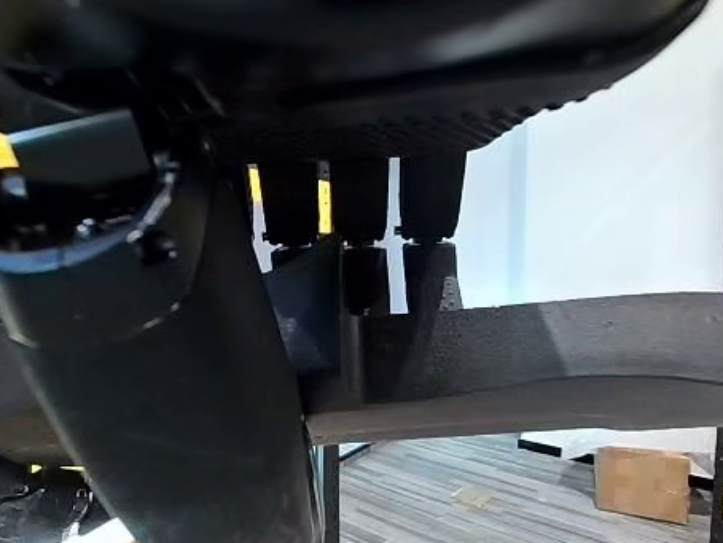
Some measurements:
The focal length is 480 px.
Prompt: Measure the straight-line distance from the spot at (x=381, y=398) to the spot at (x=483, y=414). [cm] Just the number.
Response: 2.6

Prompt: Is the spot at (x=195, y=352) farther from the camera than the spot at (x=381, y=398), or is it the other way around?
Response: spot at (x=381, y=398)

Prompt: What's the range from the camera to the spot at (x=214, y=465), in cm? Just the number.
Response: 6.8

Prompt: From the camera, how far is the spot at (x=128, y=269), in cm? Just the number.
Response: 5.4

